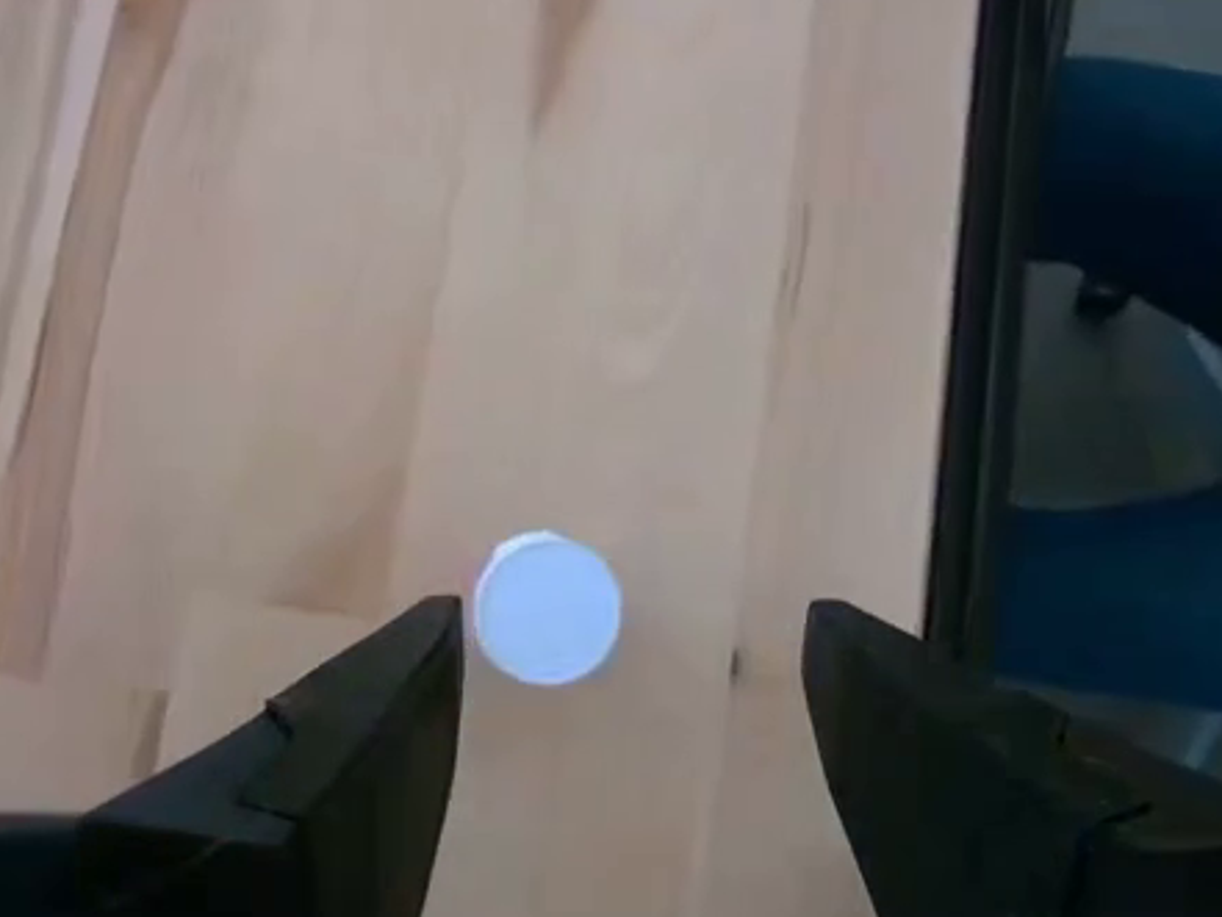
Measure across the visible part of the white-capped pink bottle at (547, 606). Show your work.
True span ≈ 2.7 cm
Edges: (547, 530), (547, 685)
Apparent span = 685 − 530 = 155 px
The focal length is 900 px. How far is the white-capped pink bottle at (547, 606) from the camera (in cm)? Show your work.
Distance = focal length × true span / apparent span = 900 × 2.7 / 155 = 15.7 cm
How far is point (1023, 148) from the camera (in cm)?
25.9
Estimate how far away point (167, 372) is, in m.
0.212
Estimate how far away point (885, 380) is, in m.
0.246
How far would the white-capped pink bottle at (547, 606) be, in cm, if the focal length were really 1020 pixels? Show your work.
Distance = focal length × true span / apparent span = 1020 × 2.7 / 155 = 17.8 cm
